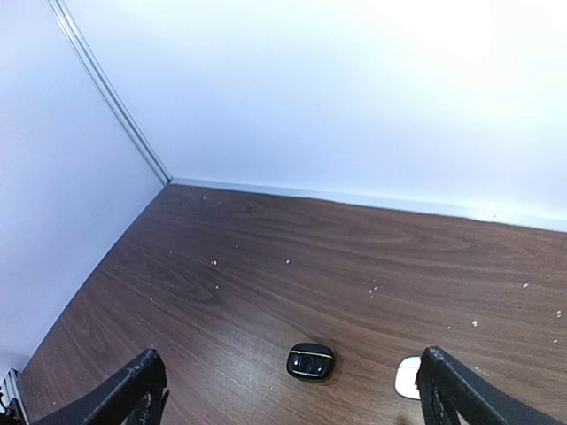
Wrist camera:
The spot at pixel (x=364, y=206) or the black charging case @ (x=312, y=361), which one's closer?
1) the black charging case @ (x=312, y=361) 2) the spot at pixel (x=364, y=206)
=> 1
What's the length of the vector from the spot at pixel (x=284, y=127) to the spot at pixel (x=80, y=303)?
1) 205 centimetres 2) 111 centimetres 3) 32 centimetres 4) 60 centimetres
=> 4
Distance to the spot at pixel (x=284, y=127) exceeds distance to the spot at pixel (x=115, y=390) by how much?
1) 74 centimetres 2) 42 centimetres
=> 2
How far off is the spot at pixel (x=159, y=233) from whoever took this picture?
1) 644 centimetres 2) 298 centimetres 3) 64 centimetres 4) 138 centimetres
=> 3
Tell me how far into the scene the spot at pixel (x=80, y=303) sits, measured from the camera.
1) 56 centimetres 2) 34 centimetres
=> 1
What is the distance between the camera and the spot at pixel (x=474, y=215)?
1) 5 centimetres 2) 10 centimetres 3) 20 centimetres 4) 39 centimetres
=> 4
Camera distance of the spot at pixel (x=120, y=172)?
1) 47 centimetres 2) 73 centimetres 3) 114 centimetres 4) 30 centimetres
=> 2
